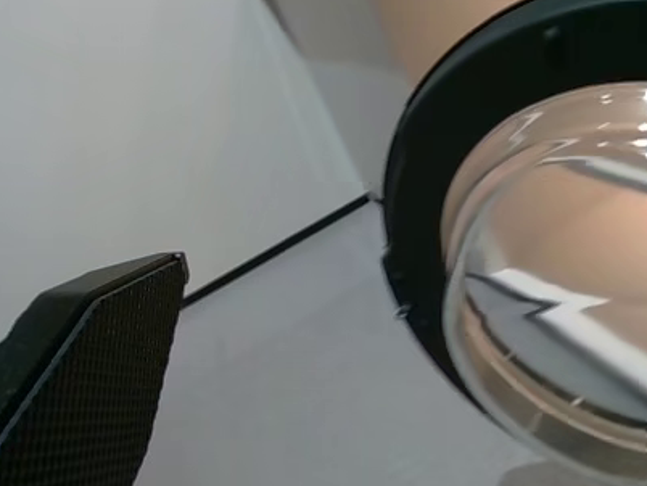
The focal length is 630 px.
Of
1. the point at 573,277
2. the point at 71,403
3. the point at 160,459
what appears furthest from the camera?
the point at 160,459

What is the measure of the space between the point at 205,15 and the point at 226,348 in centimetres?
84.3

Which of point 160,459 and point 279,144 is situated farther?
point 279,144

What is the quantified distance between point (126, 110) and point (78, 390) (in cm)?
168.7

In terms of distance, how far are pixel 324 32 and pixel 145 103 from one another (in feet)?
1.758

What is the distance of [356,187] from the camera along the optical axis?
1917 mm

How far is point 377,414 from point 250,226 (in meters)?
0.885

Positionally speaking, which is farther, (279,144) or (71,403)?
(279,144)

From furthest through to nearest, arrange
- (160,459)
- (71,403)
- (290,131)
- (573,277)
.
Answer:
1. (290,131)
2. (160,459)
3. (573,277)
4. (71,403)

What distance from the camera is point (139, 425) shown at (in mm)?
97

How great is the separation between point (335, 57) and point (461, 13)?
664 millimetres

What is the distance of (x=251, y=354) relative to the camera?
1.508m

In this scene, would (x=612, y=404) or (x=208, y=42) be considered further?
(x=208, y=42)

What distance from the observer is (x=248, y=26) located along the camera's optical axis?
5.427ft

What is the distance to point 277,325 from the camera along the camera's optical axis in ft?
5.162

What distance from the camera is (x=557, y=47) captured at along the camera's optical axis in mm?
344

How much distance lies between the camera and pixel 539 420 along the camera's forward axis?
0.460 meters

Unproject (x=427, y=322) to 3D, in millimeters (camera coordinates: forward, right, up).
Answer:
(545, 91, -69)

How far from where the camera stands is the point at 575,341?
0.433m

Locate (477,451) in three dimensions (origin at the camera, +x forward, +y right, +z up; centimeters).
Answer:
(94.7, 23.3, -31.5)

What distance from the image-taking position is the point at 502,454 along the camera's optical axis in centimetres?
91.8

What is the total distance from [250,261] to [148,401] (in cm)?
181.6

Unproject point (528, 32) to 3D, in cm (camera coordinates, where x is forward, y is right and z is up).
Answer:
(34.8, 11.8, 12.1)
